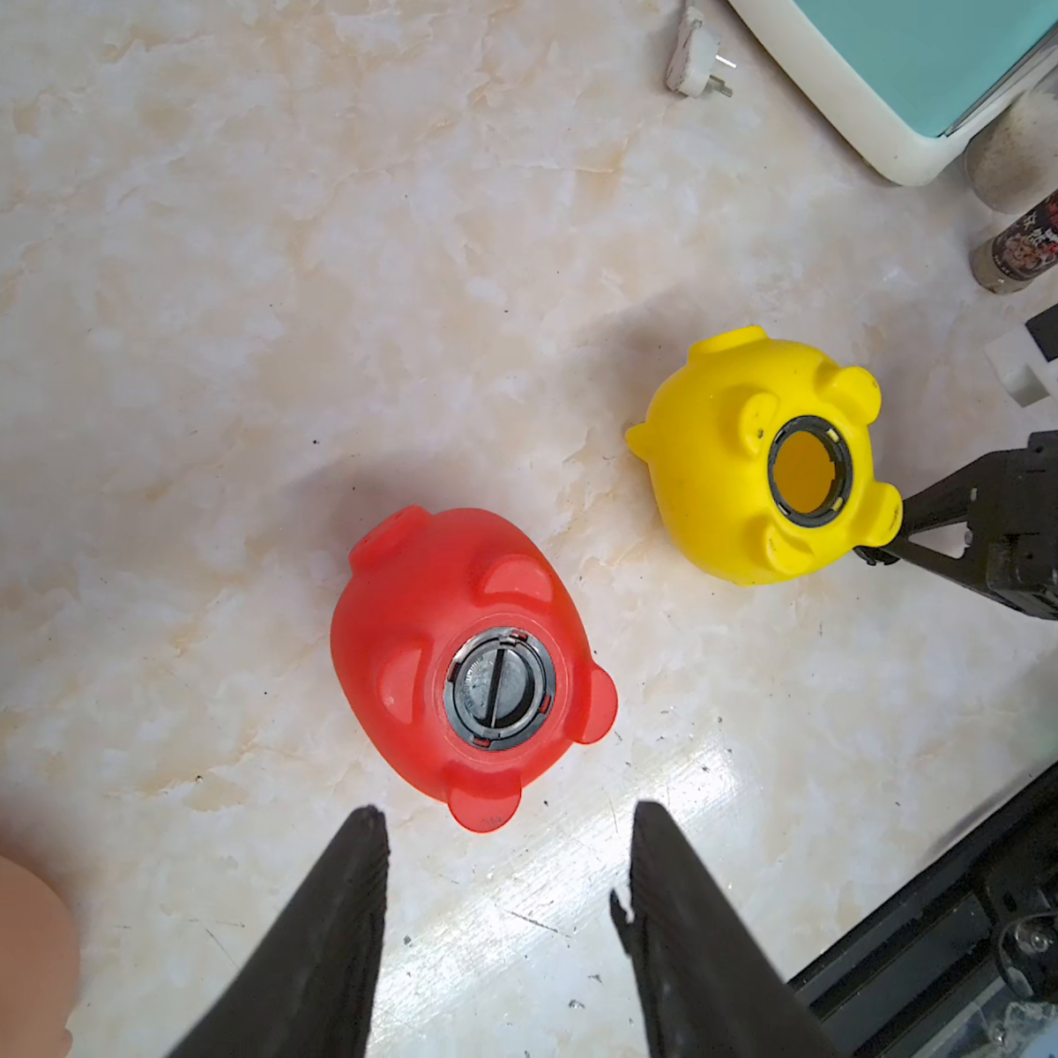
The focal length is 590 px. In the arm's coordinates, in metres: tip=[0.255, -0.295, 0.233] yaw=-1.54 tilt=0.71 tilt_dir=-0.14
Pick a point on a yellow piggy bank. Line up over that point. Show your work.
Yellow piggy bank: at (750, 443)
Going straight down, the gripper lands at: (448, 737)
Offset right in the picture ~ 0.123 m
Offset up in the picture ~ 0.108 m
Picture right, in the arm's axes = (cos(yaw), sin(yaw)) = (cos(-1.54), sin(-1.54)) = (0.031, -1.000)
Picture up, in the arm's axes = (-sin(yaw), cos(yaw)) = (1.000, 0.031)
Move = offset right * picture right + offset up * picture up = 0.123 * (0.031, -1.000) + 0.108 * (1.000, 0.031) = (0.112, -0.120) m
New position = tip + move = (0.255, -0.295) + (0.112, -0.120) = (0.367, -0.415) m
Length of the move = sqrt(0.112**2 + (-0.120)**2) = 0.164 m
Lined up before moving (within 0.02 m)? 0.164 >= 0.02, so no
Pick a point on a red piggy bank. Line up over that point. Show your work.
Red piggy bank: at (473, 681)
Going straight down, the gripper lands at: (448, 737)
Offset right in the picture ~ 0.009 m
Offset up in the picture ~ 0.019 m
Picture right, in the arm's axes = (cos(yaw), sin(yaw)) = (cos(-1.54), sin(-1.54)) = (0.031, -1.000)
Picture up, in the arm's axes = (-sin(yaw), cos(yaw)) = (1.000, 0.031)
Move = offset right * picture right + offset up * picture up = 0.009 * (0.031, -1.000) + 0.019 * (1.000, 0.031) = (0.019, -0.008) m
New position = tip + move = (0.255, -0.295) + (0.019, -0.008) = (0.274, -0.303) m
Length of the move = sqrt(0.019**2 + (-0.008)**2) = 0.021 m
Lined up before moving (within 0.02 m)? 0.021 >= 0.02, so no
